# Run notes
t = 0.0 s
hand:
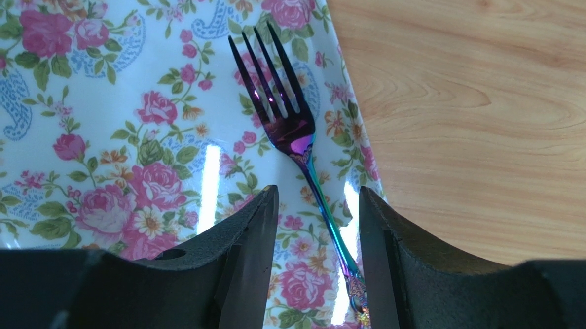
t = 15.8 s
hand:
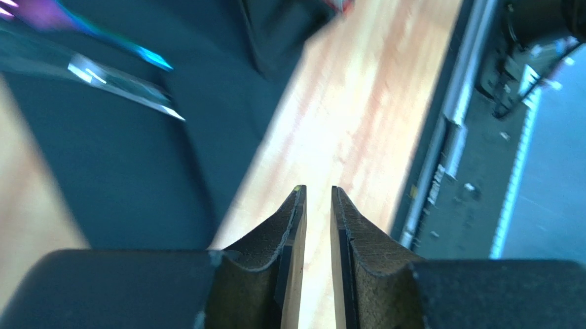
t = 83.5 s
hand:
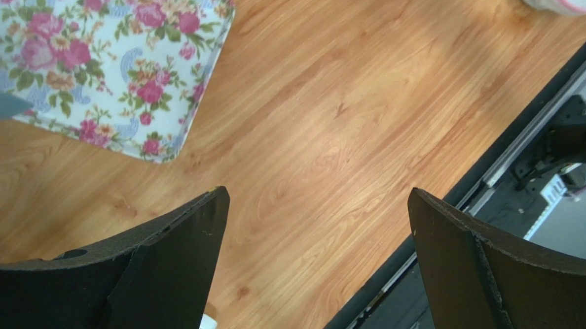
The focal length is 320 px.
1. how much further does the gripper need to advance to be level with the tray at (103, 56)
0.219 m
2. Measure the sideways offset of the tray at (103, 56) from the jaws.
0.236 m left
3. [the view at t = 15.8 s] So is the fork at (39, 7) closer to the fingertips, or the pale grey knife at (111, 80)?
The pale grey knife
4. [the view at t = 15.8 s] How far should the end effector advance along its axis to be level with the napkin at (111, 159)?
0.042 m
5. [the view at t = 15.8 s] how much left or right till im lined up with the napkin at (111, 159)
0.130 m left
